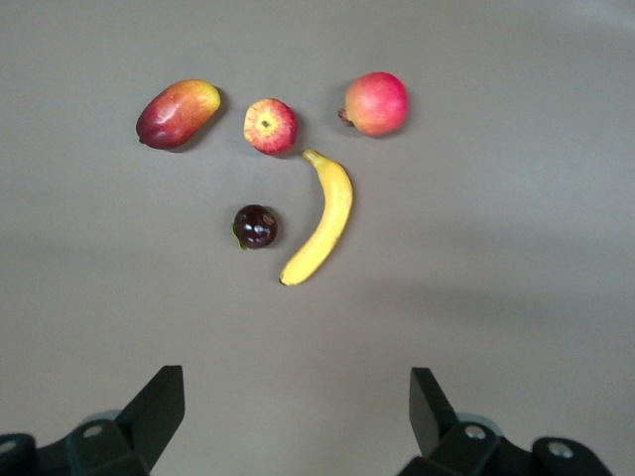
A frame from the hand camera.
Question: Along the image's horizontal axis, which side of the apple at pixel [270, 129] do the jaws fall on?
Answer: right

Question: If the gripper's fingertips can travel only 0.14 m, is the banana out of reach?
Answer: yes

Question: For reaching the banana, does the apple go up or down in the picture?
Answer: down

